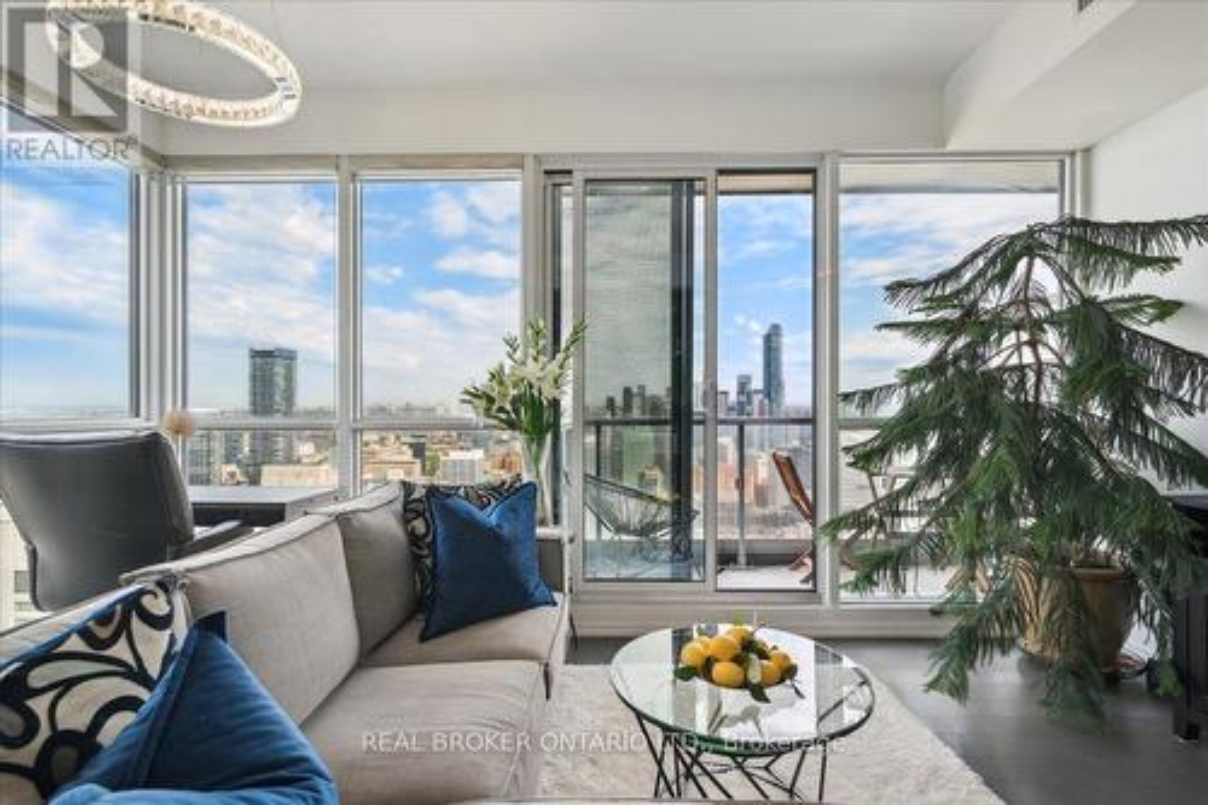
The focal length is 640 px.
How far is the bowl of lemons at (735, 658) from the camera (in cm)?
159.6
